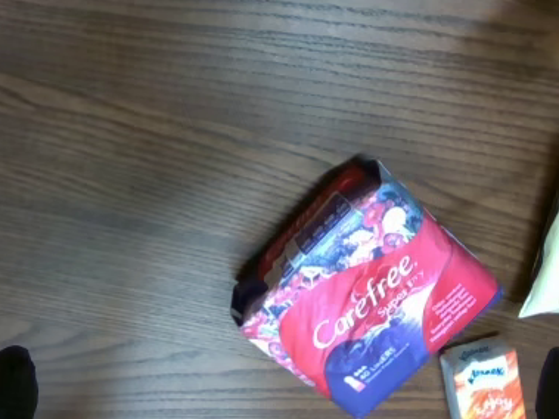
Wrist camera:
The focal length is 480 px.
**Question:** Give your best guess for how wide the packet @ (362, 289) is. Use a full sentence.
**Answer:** From the image, the width of the packet @ (362, 289) is estimated at 0.126 m.

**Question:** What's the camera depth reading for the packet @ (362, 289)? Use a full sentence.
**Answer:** Looking through the camera, the packet @ (362, 289) is about 0.277 m away.

